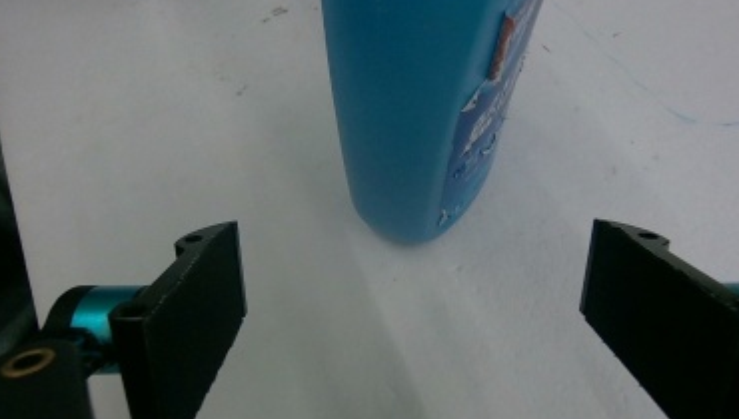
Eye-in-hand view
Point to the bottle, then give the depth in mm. (424, 98), 104 millimeters
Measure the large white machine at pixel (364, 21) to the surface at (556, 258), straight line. large white machine not found
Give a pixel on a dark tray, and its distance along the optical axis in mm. not in the image
